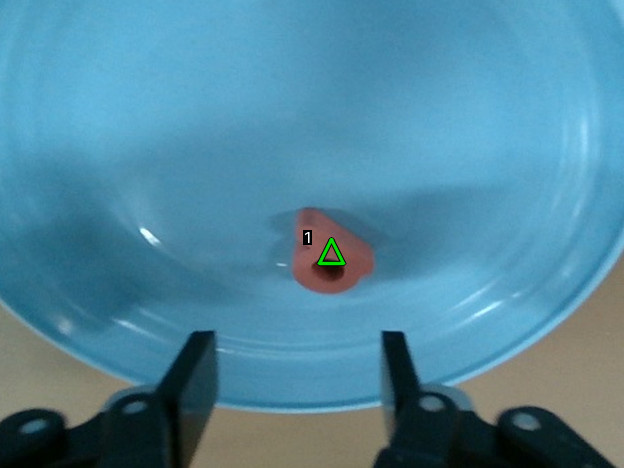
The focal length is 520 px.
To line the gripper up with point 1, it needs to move 1.1 centimeters right.
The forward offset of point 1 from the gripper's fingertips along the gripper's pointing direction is 0.9 centimeters.
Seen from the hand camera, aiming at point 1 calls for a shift up.
